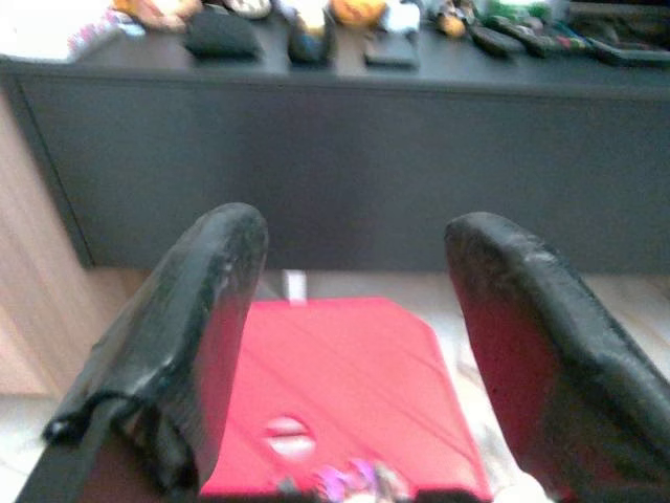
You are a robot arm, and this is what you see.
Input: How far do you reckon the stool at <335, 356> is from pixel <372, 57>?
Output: Straight line: 17.3 inches.
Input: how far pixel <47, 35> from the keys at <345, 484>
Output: About 23.7 inches.
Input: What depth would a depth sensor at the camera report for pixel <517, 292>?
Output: Close to 2.7 inches.
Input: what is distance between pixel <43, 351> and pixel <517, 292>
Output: Approximately 29.9 inches.
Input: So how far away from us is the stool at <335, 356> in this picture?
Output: Roughly 14.3 inches.
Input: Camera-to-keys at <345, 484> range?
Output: Looks like 10.8 inches.
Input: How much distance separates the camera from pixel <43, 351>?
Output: It's roughly 25.3 inches from the lens.
